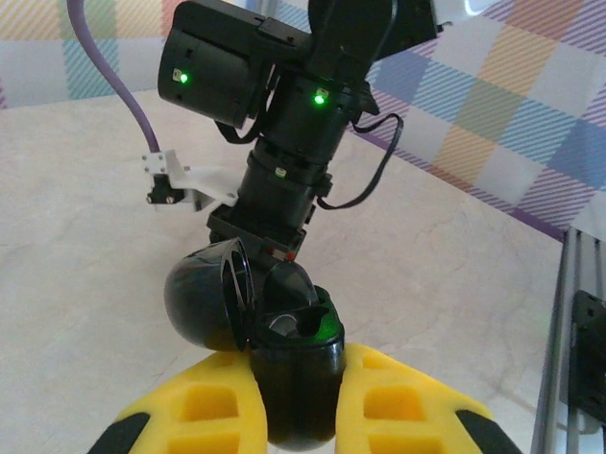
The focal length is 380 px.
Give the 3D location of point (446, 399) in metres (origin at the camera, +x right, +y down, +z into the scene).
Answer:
(0.025, 0.030, 0.065)

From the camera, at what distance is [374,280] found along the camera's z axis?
0.419m

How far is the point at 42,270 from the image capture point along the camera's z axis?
12.51 inches

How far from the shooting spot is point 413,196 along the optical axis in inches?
23.81

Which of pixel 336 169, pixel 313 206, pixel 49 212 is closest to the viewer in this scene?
pixel 313 206

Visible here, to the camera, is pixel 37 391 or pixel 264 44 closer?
pixel 264 44

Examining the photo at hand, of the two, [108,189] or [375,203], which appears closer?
[108,189]

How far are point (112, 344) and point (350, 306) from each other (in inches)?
8.44

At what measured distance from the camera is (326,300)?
95 millimetres

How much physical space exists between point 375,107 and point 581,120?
0.541 m

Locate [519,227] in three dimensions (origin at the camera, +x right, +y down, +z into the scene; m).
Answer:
(0.351, 0.002, 0.612)

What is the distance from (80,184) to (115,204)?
5.3 cm

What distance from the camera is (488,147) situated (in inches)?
27.36

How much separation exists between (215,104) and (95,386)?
8.20 inches

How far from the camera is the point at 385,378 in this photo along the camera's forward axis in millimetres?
71

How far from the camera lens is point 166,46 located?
22.1 cm

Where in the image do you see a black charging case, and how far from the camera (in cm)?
(302,399), 7.3 cm

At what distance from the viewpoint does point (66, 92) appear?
1.888 ft
